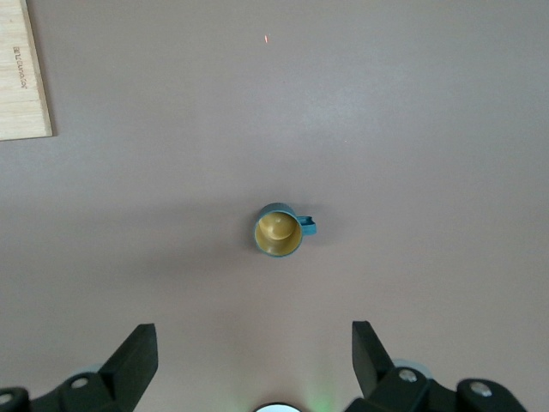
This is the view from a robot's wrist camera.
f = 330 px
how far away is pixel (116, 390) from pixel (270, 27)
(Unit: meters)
about 0.606 m
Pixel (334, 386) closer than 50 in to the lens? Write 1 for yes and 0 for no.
1
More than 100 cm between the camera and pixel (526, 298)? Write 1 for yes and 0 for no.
0
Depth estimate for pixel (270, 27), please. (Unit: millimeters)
about 583 mm
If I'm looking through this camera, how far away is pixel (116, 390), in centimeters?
about 11.4 cm
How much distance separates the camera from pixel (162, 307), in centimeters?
about 68.8 cm
